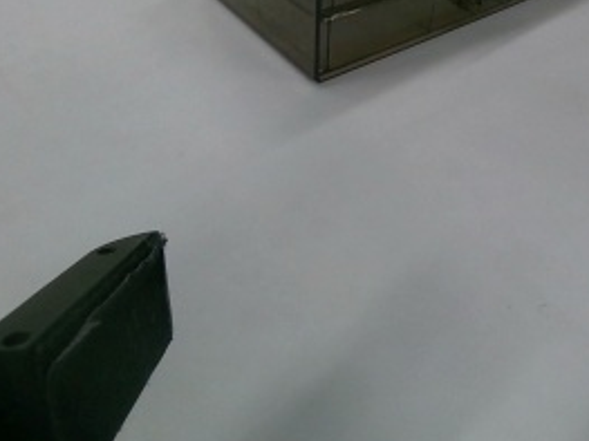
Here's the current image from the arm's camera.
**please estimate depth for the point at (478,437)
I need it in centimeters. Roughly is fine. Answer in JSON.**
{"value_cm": 14}

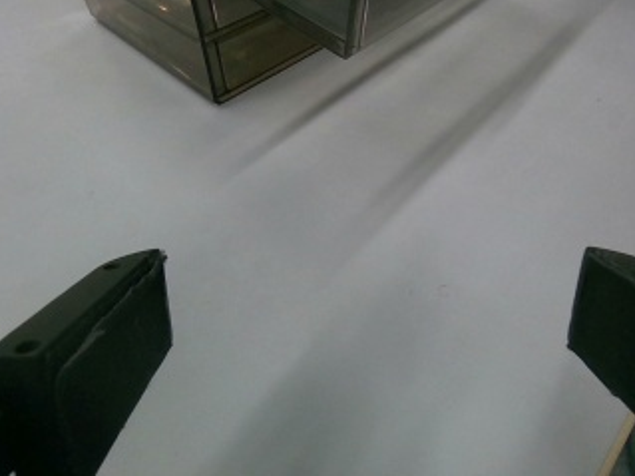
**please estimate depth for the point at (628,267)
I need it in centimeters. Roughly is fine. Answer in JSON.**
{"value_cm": 8}

